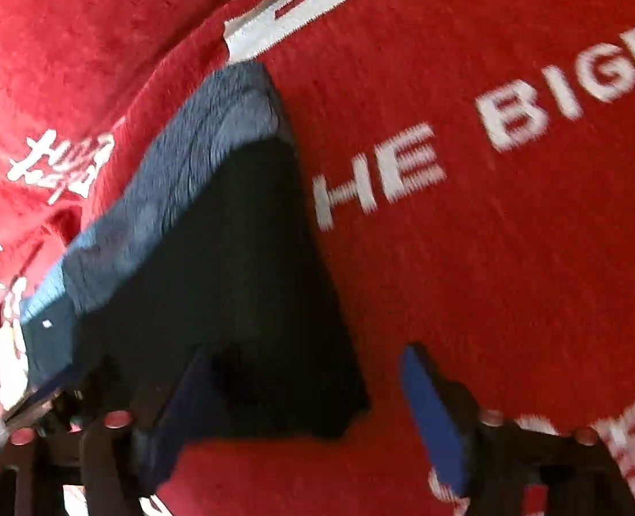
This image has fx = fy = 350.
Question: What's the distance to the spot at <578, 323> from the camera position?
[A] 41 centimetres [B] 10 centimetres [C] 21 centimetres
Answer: B

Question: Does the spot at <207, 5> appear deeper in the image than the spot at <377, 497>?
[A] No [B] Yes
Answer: B

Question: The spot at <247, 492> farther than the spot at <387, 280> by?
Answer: 3 centimetres

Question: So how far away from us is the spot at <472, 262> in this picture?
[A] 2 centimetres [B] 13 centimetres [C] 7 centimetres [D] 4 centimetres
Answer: B

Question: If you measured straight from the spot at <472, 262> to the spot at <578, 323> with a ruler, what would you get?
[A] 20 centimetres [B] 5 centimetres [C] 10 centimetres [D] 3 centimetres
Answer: B

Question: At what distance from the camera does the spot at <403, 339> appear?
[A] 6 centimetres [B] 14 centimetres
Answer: B

